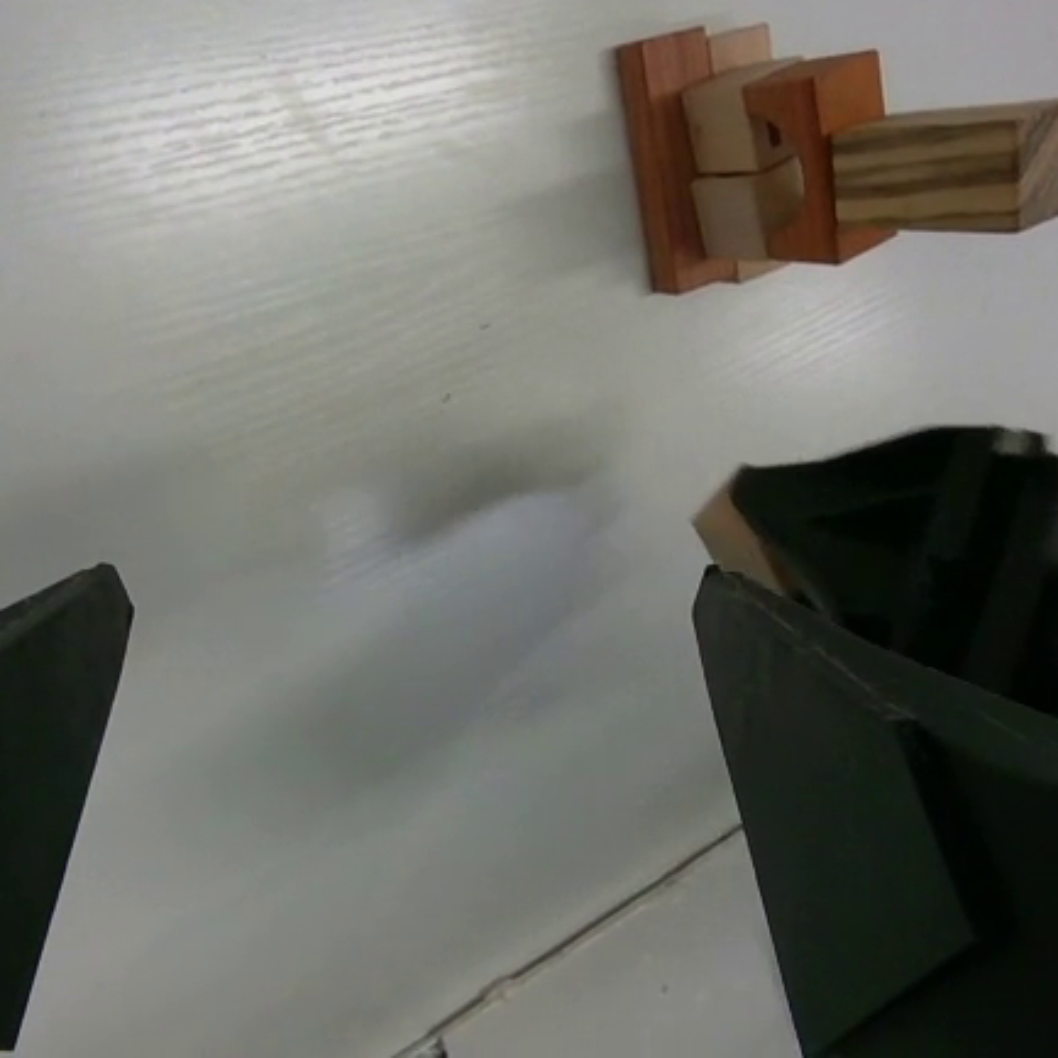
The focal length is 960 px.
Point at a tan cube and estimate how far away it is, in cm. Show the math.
Location: (736, 142)
Edges: (737, 69), (756, 170)
Size in pixels = √((756 − 737)² + (170 − 69)²) = 103 px
Real size ≈ 3.3 cm
Distance = focal length × real size / size in pixels = 960 × 3.3 / 103 = 30.8 cm
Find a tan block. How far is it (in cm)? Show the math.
Location: (741, 208)
Edges: (745, 174), (762, 257)
Size in pixels = √((762 − 745)² + (257 − 174)²) = 85 px
Real size ≈ 2.9 cm
Distance = focal length × real size / size in pixels = 960 × 2.9 / 85 = 32.8 cm
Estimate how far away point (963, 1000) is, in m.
0.076
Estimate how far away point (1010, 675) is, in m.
0.212
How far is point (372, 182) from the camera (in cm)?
30.1
